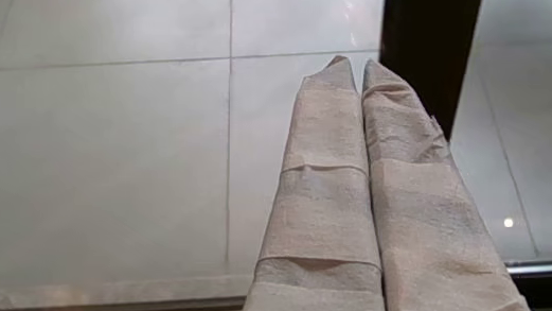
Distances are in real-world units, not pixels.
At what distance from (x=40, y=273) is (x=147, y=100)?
1.405 feet

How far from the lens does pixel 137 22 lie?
166.6 cm

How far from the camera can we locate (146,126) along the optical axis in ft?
4.853

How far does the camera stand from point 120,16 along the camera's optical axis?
1.684 meters

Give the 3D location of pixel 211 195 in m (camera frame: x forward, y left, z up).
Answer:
(1.370, 0.121, -0.083)

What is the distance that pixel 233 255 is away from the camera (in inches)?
51.08

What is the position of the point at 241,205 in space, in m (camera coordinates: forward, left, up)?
(1.354, 0.063, -0.100)

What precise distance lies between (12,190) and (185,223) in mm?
365

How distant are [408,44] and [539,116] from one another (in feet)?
2.686

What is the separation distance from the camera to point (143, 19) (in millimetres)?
1670

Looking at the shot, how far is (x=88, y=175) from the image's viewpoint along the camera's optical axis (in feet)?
4.646

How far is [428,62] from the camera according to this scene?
28.54 inches

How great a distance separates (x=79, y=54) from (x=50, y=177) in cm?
33.8

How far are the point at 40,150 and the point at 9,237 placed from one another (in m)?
0.202

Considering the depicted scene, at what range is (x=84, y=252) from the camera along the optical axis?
1317 millimetres

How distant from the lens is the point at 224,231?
1322mm

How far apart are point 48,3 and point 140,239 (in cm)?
73.1

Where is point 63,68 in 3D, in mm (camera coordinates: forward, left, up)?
(1593, 479, 194)
